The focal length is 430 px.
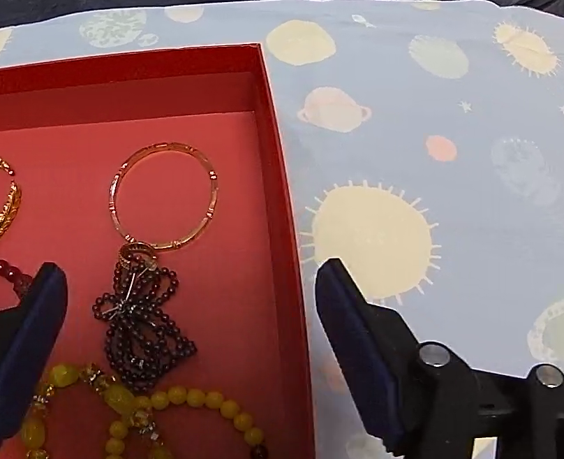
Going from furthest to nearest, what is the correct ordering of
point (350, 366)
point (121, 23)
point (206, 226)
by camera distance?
point (121, 23) > point (206, 226) > point (350, 366)

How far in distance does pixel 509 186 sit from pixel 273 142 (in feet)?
0.487

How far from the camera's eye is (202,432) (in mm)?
159

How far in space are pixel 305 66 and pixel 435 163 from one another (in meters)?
0.102

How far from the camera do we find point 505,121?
0.253 meters

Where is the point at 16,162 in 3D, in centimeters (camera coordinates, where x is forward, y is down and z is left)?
(20.9, -3.5, 14.9)

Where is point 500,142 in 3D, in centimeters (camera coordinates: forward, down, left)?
(24.4, -4.7, -13.9)

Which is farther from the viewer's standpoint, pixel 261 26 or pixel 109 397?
pixel 261 26

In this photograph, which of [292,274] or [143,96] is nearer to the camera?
[292,274]

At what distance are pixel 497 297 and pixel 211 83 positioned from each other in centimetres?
18.5

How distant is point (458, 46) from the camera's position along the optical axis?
0.940 feet

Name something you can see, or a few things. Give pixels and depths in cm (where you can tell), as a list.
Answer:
- light blue planet-print cloth (503, 181): 23.0 cm
- thin rose-gold bangle (165, 195)
- red box (270, 139)

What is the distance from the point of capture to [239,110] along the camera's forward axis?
236 mm

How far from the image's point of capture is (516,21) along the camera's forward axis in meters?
0.314

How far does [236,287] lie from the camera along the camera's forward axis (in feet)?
0.624

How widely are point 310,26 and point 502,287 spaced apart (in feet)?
0.693

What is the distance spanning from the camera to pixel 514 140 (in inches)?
9.69

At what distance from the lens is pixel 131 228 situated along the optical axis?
199mm
